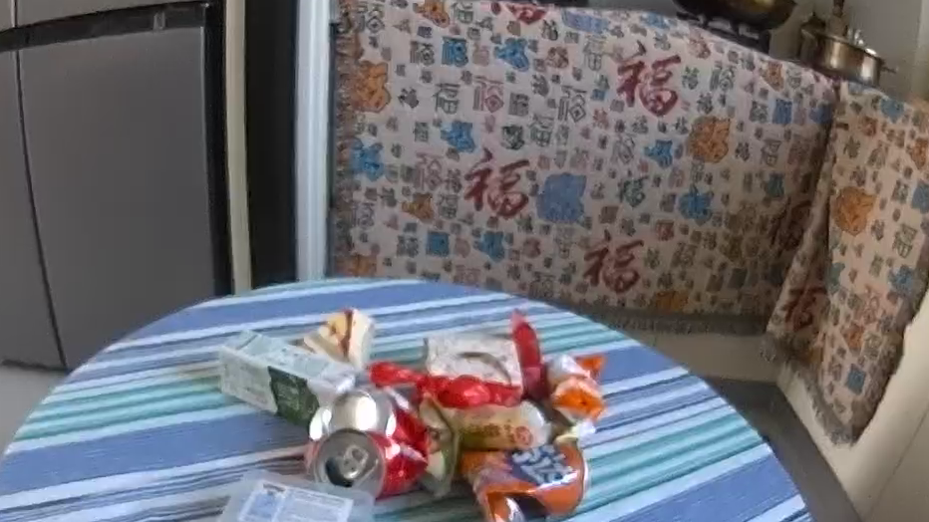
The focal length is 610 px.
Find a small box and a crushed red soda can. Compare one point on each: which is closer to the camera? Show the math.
Small box: at (281, 378), depth ~ 48.5 cm
Crushed red soda can: at (370, 441), depth ~ 41.0 cm
Comparison: 41.0 < 48.5
Closer to the camera: crushed red soda can
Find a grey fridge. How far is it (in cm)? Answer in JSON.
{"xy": [93, 162], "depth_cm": 113.3}
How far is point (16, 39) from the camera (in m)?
1.003
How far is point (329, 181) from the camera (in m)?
1.118
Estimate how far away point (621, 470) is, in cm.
50.0
